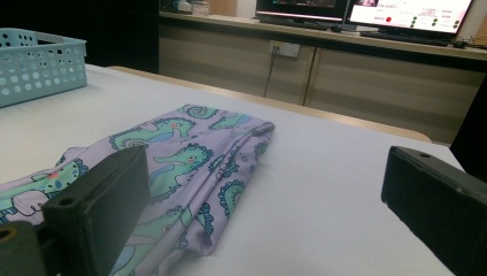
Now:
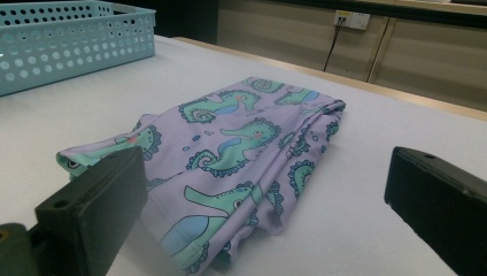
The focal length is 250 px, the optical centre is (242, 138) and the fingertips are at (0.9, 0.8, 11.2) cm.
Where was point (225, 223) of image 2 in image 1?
[153, 249]
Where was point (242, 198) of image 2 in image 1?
[171, 222]
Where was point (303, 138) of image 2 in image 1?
[233, 160]
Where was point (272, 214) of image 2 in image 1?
[203, 235]
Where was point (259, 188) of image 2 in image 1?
[188, 211]
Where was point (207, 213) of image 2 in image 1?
[134, 242]
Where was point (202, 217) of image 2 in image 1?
[128, 247]
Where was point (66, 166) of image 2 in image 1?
out of view
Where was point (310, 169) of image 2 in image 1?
[240, 188]
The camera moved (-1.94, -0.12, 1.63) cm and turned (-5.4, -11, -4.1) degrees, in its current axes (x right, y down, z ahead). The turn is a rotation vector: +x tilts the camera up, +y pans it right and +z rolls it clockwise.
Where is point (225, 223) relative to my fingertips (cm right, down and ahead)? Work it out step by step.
Same point in image 1: (153, 249)
Lens distortion: small
Corrected for the turn = (153, 249) rotated by (5.4, 11, 4.1) degrees = (200, 213)
Parallax in x = 200 − 225 = -25 px
Pixels from centre = 200 − 242 = -42 px
Depth = (focal length × move right − pixels from centre × move ahead) ÷ parallax = (250 × (-1.94) − (-42) × 1.63) ÷ (-25) = (-485 − (-68.46)) ÷ (-25) = -416.54 ÷ (-25) = 16.7 cm
Right of the camera = (x − centre x) × depth ÷ focal length = (225 − 242) × 16.7 ÷ 250 = -1.1 cm
Down from the camera = (y − centre y) × depth ÷ focal length = (223 − 138) × 16.7 ÷ 250 = 5.7 cm
From the fingertips = (right, down, depth) − fingertips = (-1.1, 5.7, 16.7) − (0.9, 0.8, 11.2) = (-2.0, 4.9, 5.5) cm
Is that point where the fingertips would close? no
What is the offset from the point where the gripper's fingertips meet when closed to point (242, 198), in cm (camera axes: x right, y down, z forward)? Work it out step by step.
Same point in image 1: (171, 222)
Lens distortion: small
Corrected for the turn = (171, 222) rotated by (5.4, 11, 4.1) degrees = (217, 191)
Parallax in x = 217 − 242 = -25 px
Pixels from centre = 217 − 242 = -25 px
Depth = (focal length × move right − pixels from centre × move ahead) ÷ parallax = (250 × (-1.94) − (-25) × 1.63) ÷ (-25) = (-485 − (-40.75)) ÷ (-25) = -444.25 ÷ (-25) = 17.8 cm
Right of the camera = (x − centre x) × depth ÷ focal length = (242 − 242) × 17.8 ÷ 250 = 0.0 cm
Down from the camera = (y − centre y) × depth ÷ focal length = (198 − 138) × 17.8 ÷ 250 = 4.3 cm
From the fingertips = (right, down, depth) − fingertips = (0.0, 4.3, 17.8) − (0.9, 0.8, 11.2) = (-0.9, 3.5, 6.6) cm
Is that point where the fingertips would close? no
